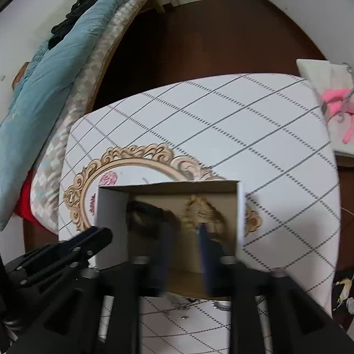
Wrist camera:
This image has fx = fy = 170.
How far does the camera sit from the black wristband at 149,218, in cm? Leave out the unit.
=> 23.1
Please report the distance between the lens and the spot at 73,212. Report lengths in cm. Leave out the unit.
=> 31.8
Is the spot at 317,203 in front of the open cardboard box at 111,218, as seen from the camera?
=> yep
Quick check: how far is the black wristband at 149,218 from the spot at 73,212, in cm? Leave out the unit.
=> 21.4
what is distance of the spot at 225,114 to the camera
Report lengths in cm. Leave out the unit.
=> 23.4
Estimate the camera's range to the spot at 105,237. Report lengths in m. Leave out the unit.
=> 0.152
